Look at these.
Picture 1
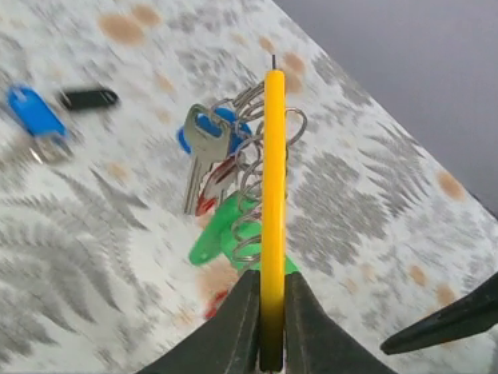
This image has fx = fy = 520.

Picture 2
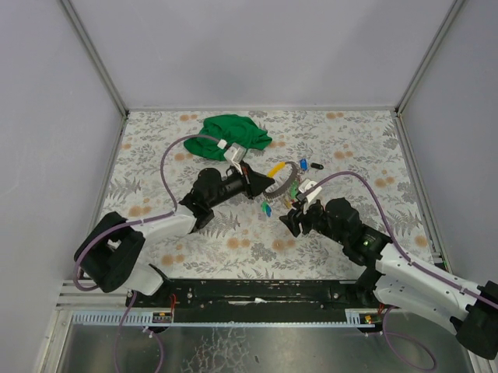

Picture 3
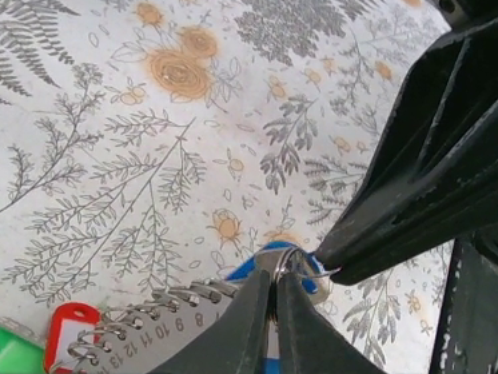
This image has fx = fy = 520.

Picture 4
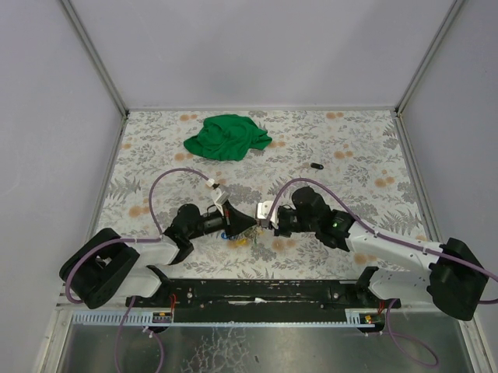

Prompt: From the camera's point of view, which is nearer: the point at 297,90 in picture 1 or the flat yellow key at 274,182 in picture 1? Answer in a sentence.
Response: Of the flat yellow key at 274,182 in picture 1 and the point at 297,90 in picture 1, the one nearer the lens is the flat yellow key at 274,182 in picture 1.

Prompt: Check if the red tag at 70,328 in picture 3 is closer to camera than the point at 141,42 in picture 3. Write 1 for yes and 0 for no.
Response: 1

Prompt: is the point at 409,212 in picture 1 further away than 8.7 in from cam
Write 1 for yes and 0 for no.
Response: 1

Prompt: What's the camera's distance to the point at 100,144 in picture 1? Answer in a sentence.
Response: The estimated depth of the point at 100,144 in picture 1 from the camera is 15.7 in.

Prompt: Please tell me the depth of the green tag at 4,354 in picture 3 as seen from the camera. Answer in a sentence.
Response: The distance between the lens and the green tag at 4,354 in picture 3 is 8.4 in.

